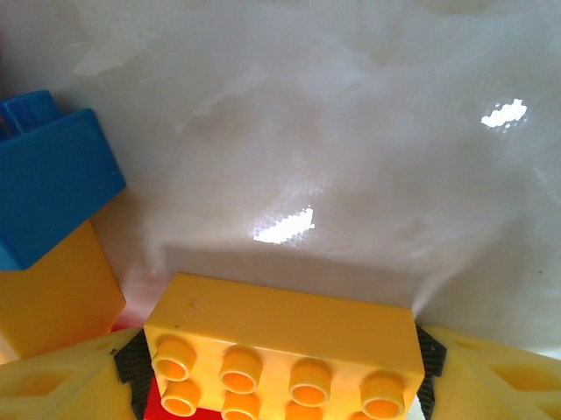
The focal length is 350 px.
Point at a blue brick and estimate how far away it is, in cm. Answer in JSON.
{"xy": [53, 184], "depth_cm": 6.3}
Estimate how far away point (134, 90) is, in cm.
7.1
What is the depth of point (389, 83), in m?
0.062
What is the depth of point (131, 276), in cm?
10.1
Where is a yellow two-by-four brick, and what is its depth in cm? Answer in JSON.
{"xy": [282, 336], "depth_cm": 7.8}
